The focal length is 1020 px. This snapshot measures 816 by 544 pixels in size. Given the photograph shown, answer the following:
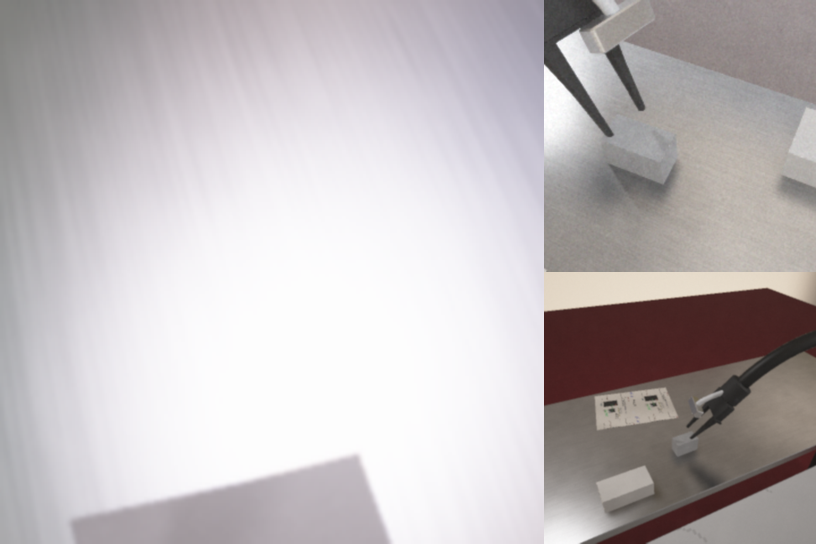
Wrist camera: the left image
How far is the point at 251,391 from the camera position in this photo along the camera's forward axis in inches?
7.62

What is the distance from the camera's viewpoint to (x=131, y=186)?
21.7 centimetres

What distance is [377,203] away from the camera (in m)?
0.22

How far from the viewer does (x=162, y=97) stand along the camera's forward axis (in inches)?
9.13
